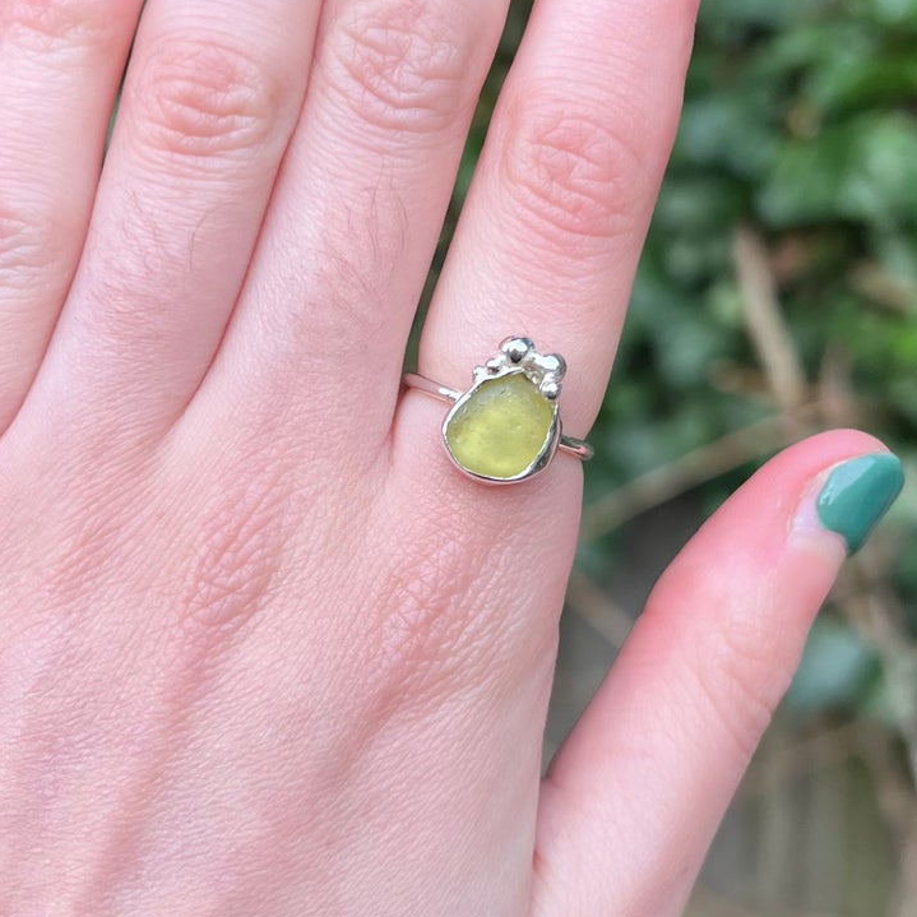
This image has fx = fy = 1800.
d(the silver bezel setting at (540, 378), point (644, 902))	6 cm
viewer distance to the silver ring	17 cm
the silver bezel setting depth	18 cm
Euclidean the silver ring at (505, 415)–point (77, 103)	5 cm
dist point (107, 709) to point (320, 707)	2 cm
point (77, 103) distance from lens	18 cm
